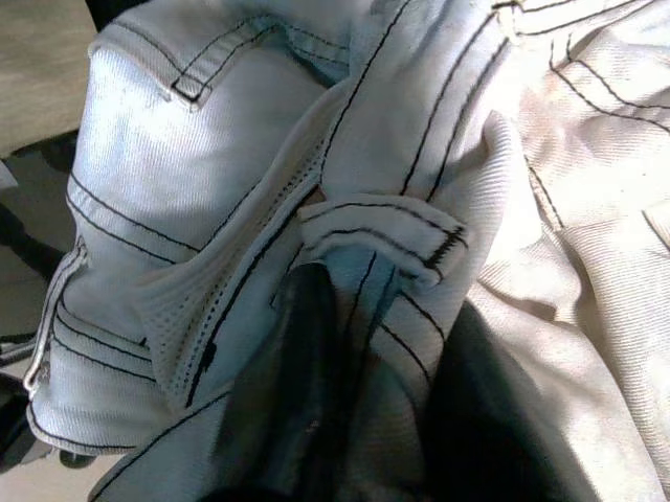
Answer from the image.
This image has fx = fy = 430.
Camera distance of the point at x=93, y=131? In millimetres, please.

Around 103 millimetres.

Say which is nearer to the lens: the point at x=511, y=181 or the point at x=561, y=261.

Looks like the point at x=511, y=181.

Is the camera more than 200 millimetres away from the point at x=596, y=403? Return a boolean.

False

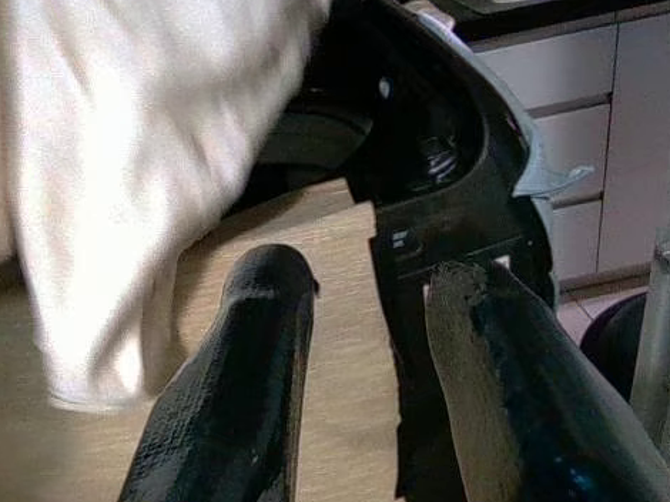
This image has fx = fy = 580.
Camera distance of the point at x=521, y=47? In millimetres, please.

Around 823 millimetres.

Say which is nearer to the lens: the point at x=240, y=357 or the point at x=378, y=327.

Looks like the point at x=240, y=357.

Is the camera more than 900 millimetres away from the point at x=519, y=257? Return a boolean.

False

